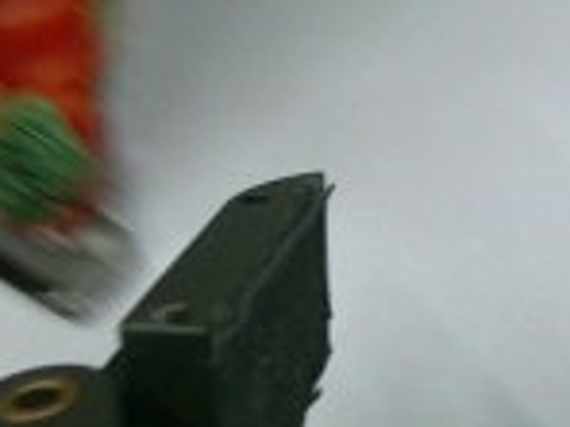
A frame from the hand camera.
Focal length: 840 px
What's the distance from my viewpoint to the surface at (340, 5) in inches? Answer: 8.4
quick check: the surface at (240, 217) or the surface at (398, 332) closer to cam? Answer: surface at (240, 217)
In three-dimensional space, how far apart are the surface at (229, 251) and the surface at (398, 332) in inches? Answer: 3.0
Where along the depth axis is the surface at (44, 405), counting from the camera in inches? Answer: 2.9
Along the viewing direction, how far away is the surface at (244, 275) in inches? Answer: 3.1
